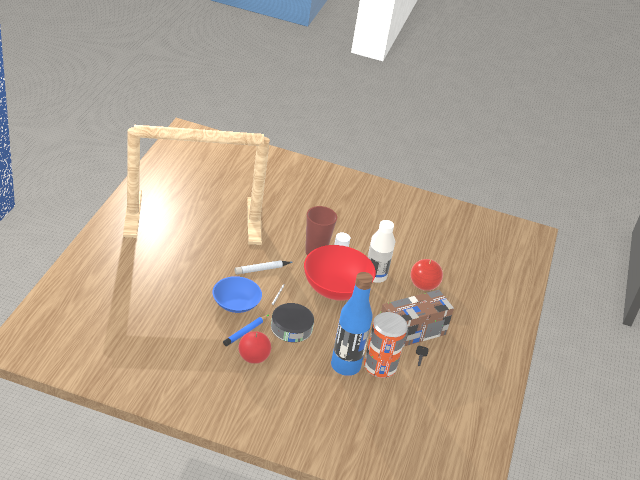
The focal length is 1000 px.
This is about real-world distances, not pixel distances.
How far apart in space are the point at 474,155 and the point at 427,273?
2131 mm

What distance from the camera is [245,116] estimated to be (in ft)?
13.645

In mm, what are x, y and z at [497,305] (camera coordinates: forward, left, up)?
(2150, -383, -141)

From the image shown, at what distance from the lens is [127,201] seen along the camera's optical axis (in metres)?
2.189

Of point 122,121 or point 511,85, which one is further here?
point 511,85

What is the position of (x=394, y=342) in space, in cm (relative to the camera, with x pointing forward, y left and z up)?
(187.6, -14.0, -19.3)

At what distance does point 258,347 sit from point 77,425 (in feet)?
3.753

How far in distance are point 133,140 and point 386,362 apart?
0.701m

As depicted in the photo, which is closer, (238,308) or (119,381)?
(119,381)

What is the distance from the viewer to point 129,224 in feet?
7.144

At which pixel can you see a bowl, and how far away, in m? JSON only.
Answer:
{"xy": [336, 270], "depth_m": 2.156}

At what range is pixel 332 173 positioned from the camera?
8.018 feet

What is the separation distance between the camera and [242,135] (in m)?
2.098

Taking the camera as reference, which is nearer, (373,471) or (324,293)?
(373,471)

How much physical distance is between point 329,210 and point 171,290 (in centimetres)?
38.3

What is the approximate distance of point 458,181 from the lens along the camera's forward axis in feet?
13.123

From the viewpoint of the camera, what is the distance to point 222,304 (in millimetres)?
2032

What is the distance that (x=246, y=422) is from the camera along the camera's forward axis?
1.814 metres
